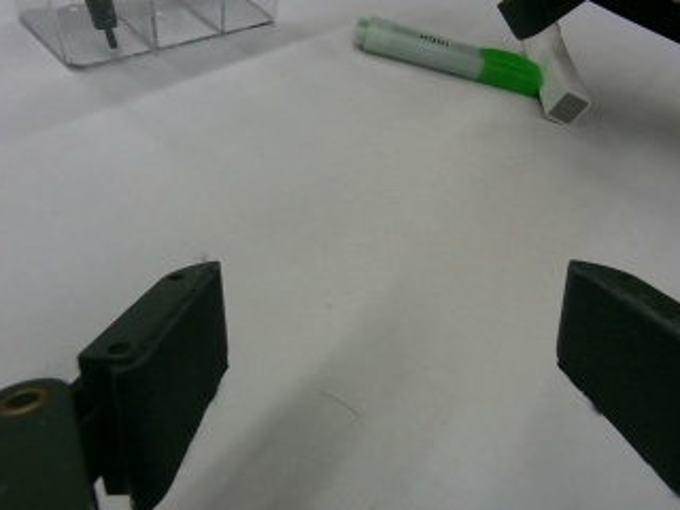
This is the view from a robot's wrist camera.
1. From where the camera is, is the highlighter at x=449, y=56 the more distant one compared to the organiser at x=151, y=22?
Yes.
2. Compute the norm of the vector from the highlighter at x=449, y=56 to the point at x=262, y=81. Roughly is fine. Say it as you would aloud.
One hundred nineteen millimetres.
3. Depth estimate for the point at x=215, y=202, please. Roughly is fine. Say it as you would aloud.
One hundred eighty-seven millimetres.
